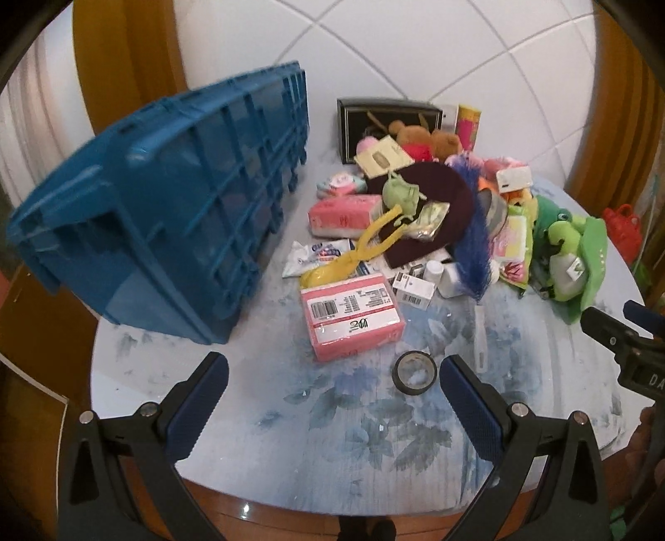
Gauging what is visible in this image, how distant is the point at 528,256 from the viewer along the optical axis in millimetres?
342

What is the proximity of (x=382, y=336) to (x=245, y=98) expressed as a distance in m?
0.324

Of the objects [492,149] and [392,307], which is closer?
[392,307]

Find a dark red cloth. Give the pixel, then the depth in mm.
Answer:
[456,197], 382 mm

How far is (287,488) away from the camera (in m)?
0.220

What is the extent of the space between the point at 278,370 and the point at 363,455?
153mm

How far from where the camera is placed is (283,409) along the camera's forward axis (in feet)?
0.934

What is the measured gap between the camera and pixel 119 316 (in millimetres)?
326

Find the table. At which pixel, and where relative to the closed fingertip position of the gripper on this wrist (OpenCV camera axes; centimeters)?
(353, 437), offset (2.6, 14.8, 12.9)

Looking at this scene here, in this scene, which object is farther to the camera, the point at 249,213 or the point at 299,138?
the point at 299,138

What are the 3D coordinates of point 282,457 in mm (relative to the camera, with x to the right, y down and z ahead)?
(-58, 206, 246)

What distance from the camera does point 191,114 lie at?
0.149 metres

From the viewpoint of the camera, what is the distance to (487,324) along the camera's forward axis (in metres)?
0.338

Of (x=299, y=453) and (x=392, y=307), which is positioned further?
(x=392, y=307)

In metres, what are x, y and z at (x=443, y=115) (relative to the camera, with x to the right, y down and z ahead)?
(0.359, -0.535, 0.638)

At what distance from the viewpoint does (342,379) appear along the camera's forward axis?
30.8 centimetres

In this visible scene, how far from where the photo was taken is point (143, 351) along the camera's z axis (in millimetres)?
333

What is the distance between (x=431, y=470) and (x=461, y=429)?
0.208ft

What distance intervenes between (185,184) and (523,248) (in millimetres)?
478
